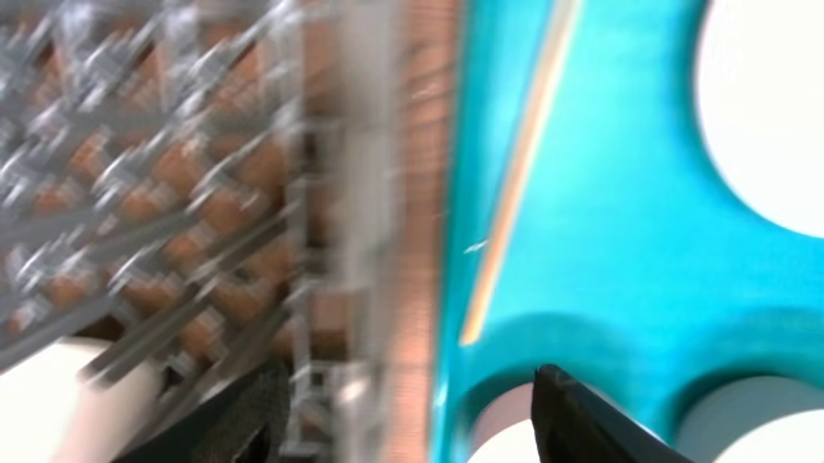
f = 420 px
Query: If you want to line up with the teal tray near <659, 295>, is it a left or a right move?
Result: right
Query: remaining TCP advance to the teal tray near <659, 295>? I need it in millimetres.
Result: 135
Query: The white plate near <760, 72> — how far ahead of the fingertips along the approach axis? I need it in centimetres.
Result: 14.7
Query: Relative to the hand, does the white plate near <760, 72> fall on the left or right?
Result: right
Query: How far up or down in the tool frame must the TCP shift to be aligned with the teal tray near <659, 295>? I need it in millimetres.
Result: 70 down
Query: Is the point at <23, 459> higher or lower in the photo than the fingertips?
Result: lower
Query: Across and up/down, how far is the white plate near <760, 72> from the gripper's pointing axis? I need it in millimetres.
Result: 171 right and 53 up
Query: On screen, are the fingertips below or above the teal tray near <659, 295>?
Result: below
